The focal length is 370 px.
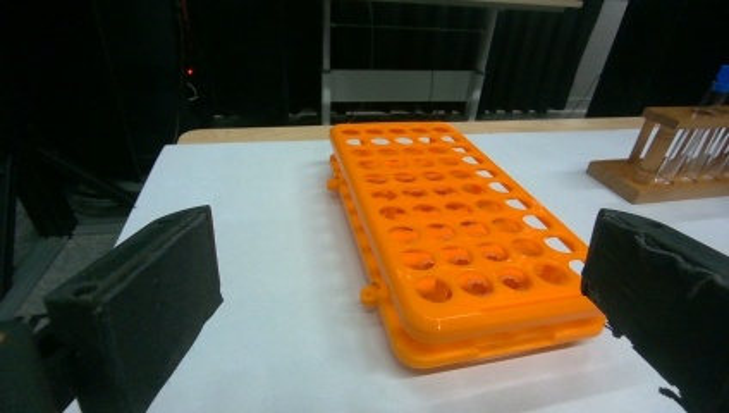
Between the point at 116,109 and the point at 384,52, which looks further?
the point at 384,52

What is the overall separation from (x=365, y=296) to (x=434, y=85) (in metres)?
1.782

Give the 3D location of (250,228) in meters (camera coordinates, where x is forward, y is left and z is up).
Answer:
(0.295, 0.091, -0.016)

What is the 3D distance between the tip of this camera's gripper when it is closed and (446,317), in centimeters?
7.5

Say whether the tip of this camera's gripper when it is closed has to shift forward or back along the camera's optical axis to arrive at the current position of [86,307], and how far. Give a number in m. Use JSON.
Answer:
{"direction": "back", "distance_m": 0.060}

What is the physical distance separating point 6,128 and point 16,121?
31 mm

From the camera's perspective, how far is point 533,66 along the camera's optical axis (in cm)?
237.4

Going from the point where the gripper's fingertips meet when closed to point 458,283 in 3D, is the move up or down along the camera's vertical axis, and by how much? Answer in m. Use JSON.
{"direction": "down", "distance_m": 0.031}

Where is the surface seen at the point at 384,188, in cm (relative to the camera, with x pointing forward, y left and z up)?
(26.3, -1.4, 1.3)

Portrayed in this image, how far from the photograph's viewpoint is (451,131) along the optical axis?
366 mm

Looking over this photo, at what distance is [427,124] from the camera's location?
37.7 cm

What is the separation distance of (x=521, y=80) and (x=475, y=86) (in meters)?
0.794

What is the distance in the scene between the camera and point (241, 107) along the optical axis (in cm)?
185.8

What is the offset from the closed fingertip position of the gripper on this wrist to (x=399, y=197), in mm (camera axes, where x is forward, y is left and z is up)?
(141, -14, 14)

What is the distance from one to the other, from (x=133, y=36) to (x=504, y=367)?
1413mm

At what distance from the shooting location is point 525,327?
18.0cm

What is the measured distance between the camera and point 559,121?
62.0 cm

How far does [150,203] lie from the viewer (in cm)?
31.5

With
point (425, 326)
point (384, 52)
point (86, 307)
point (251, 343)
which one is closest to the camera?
point (86, 307)

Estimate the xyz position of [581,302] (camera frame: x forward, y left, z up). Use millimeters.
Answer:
(184, -108, -47)

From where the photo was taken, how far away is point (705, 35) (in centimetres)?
110.3

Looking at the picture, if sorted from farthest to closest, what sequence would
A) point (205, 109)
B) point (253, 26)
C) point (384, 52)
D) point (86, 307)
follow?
point (384, 52), point (205, 109), point (253, 26), point (86, 307)

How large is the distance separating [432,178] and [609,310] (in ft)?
0.699

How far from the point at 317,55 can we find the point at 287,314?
2.105m

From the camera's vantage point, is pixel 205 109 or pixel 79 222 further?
pixel 205 109

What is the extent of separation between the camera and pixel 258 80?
5.561 ft

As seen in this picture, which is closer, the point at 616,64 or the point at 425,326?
the point at 425,326
